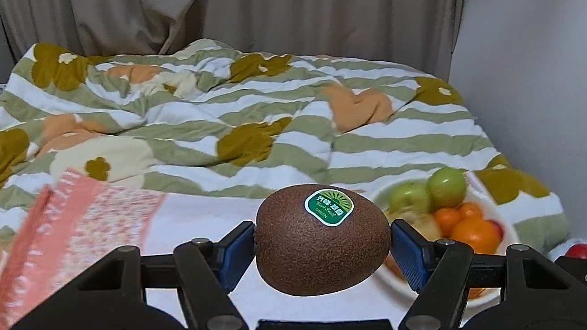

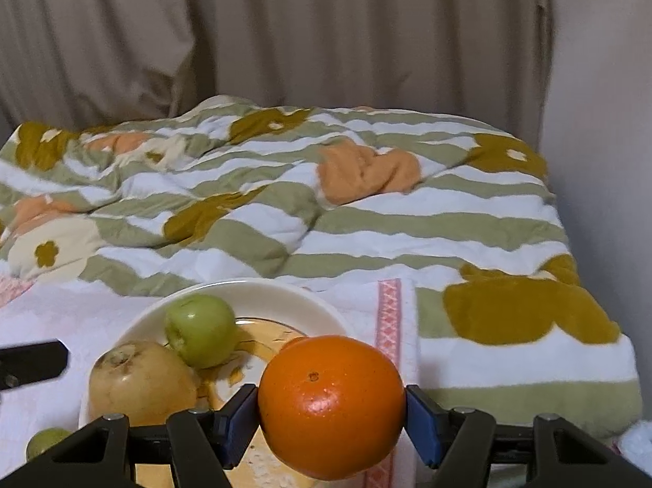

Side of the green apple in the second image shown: left.
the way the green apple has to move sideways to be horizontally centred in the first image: left.
